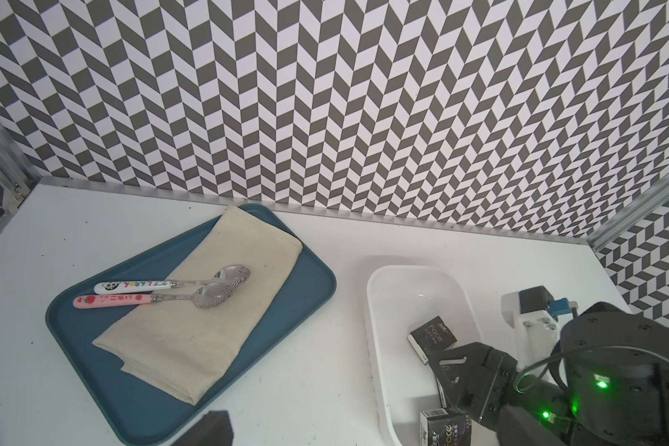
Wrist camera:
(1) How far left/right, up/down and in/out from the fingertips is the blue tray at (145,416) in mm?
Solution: 222 mm left, 217 mm down, 142 mm forward
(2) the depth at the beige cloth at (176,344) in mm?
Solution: 359 mm
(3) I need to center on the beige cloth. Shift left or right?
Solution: left
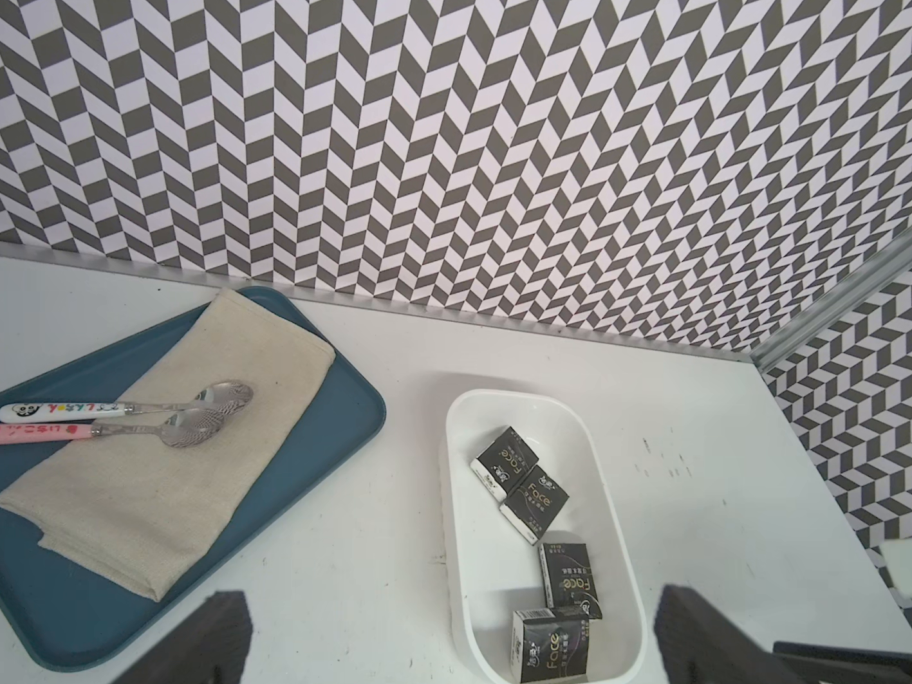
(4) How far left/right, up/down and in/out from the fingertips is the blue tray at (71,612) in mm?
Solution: 249 mm left, 214 mm down, 131 mm forward
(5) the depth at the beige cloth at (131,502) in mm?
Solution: 349 mm
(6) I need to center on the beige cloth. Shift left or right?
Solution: left
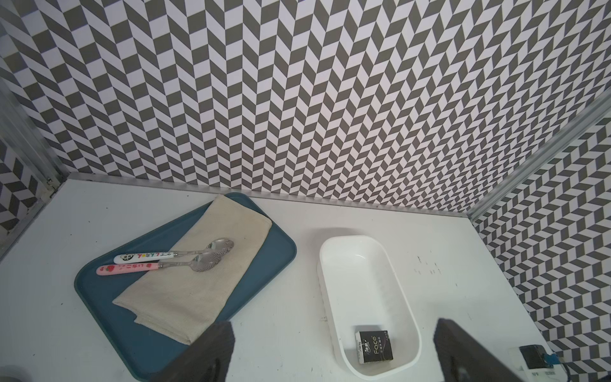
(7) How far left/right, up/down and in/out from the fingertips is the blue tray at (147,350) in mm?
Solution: 257 mm left, 251 mm down, 128 mm forward
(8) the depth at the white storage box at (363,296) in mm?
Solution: 479 mm
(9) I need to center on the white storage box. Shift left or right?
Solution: right
